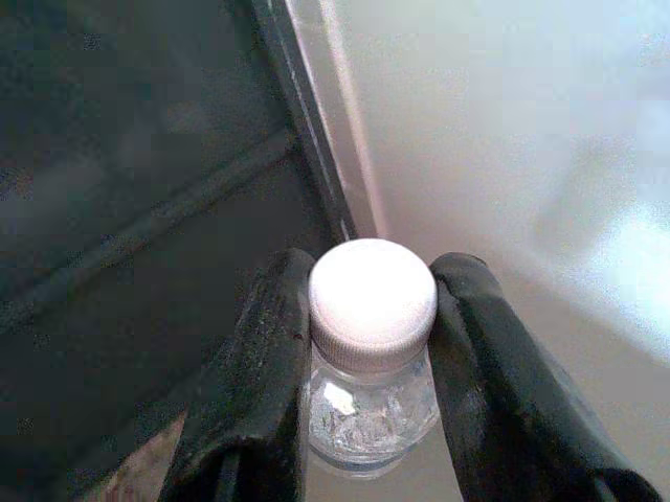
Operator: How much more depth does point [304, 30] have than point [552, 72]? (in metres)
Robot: 0.291
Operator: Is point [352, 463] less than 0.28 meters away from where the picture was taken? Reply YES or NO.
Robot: YES
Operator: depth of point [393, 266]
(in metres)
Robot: 0.089
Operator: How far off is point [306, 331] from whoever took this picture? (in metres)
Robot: 0.072
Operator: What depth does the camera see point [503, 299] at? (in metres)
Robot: 0.075
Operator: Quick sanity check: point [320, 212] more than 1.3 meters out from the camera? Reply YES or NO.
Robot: NO
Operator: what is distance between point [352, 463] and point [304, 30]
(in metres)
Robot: 0.652
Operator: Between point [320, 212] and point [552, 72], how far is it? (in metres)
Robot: 0.625
